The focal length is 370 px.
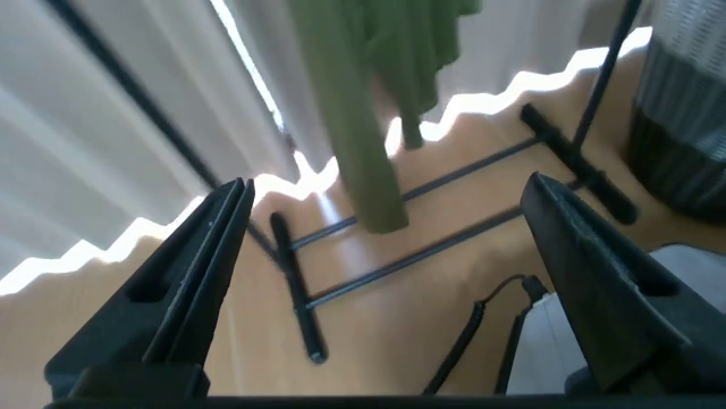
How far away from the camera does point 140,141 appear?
2.333ft

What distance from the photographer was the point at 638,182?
82.1 centimetres

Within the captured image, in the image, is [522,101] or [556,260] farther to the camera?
[522,101]

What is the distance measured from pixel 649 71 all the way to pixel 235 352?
1008 mm

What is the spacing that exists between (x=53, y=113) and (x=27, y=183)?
19.8cm

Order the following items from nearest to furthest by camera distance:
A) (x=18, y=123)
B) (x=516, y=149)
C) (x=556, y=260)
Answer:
(x=556, y=260), (x=18, y=123), (x=516, y=149)

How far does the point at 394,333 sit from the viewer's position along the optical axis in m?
0.731

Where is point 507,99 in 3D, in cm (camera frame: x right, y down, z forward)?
(36.7, -26.1, 93.0)

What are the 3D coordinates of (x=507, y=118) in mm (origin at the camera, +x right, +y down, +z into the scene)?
(361, -209, 915)

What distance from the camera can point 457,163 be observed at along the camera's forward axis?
2.900 ft

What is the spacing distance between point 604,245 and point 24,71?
2.539 feet

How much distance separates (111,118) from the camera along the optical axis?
659 mm

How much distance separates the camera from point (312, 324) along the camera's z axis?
0.759 m

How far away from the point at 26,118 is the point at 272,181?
46.7 cm

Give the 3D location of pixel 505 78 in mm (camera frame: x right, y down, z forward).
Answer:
(346, -299, 888)

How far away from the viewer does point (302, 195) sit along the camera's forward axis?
0.931 metres

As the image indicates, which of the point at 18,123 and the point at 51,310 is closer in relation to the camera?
the point at 18,123

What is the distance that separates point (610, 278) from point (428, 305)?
0.678m

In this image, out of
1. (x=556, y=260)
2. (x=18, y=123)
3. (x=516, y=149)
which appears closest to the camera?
(x=556, y=260)

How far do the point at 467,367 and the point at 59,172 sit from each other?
0.860m

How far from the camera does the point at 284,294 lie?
80.9cm

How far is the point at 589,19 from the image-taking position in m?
0.829

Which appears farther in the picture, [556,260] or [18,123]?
[18,123]
